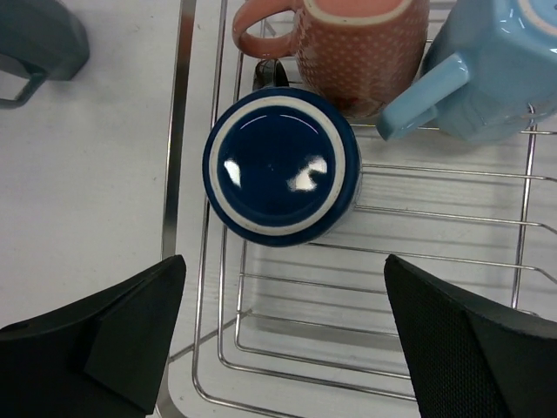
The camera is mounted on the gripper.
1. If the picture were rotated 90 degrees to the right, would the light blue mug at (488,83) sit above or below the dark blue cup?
below
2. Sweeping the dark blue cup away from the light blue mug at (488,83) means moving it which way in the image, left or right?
left
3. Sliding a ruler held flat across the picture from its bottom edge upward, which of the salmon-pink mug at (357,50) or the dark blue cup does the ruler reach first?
the dark blue cup
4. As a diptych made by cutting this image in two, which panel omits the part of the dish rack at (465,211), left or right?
left
